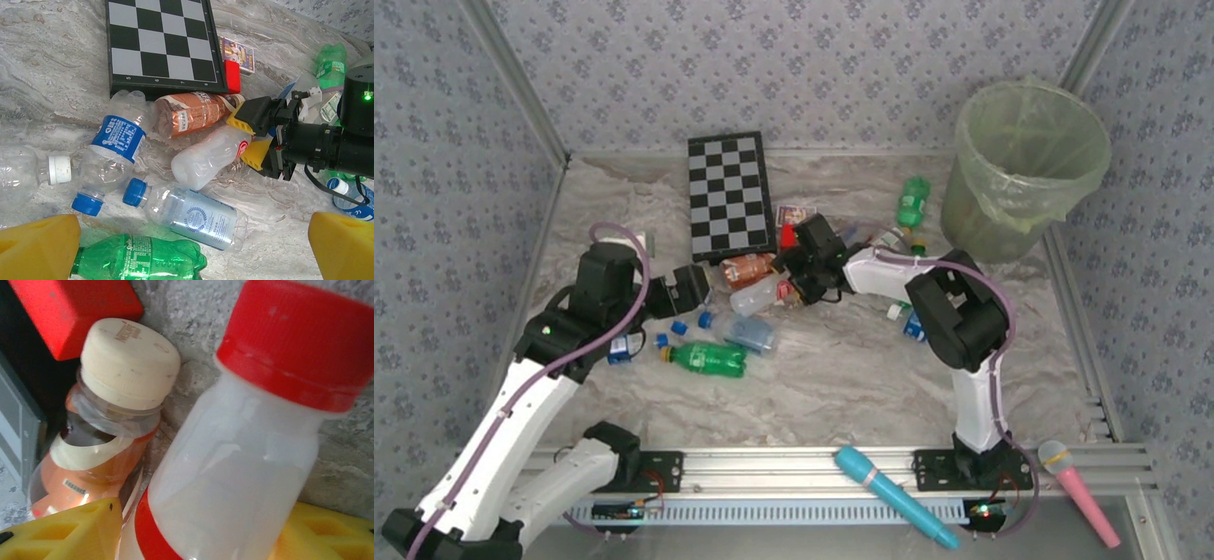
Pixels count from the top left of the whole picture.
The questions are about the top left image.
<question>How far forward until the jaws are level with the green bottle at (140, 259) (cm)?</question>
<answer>About 8.7 centimeters.</answer>
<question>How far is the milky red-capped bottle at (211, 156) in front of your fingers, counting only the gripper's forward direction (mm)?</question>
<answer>Approx. 196 millimeters.</answer>
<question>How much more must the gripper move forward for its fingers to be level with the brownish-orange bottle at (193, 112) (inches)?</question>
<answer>Roughly 8.9 inches.</answer>
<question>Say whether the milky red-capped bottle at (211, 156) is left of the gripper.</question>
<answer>No</answer>
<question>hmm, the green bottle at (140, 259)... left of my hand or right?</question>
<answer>Left.</answer>
